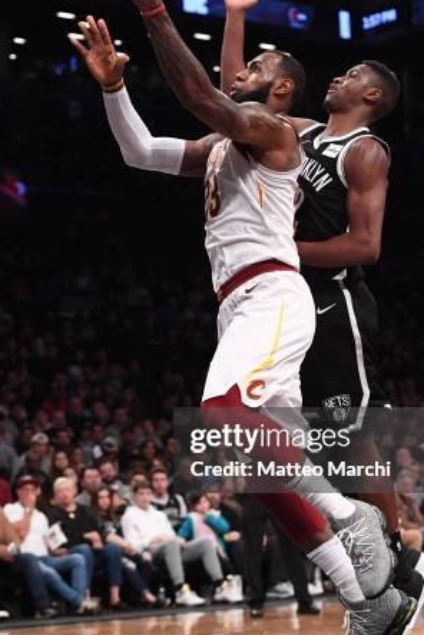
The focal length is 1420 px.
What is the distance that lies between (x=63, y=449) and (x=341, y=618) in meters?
3.40

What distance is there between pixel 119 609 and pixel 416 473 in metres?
4.21

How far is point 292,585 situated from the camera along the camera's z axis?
13.4 m

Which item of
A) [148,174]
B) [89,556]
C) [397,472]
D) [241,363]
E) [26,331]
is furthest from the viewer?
[148,174]

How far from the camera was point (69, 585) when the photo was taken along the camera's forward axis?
41.5 ft

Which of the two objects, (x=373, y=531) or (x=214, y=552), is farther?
(x=214, y=552)

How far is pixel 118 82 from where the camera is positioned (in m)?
5.49

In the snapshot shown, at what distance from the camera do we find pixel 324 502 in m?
5.13

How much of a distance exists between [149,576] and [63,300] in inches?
347

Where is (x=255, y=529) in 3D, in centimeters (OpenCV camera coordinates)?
(38, 184, 1240)

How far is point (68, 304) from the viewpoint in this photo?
2156cm

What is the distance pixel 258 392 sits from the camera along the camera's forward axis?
503cm

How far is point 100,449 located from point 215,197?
987 centimetres

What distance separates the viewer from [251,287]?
5.30 meters

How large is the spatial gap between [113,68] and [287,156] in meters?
0.75

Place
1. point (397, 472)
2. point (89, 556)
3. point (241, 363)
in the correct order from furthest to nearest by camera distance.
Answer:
point (397, 472)
point (89, 556)
point (241, 363)

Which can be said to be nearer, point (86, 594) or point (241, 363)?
point (241, 363)

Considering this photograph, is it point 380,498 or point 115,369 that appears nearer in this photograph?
point 380,498

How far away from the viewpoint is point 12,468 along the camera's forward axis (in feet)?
47.3

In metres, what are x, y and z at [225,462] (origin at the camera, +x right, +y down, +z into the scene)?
(0.07, 0.72, 7.07)

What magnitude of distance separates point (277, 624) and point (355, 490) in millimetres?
6473

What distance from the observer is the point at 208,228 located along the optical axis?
5459mm

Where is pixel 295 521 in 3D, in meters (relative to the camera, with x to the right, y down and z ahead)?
(0.30, 0.73, 5.14)
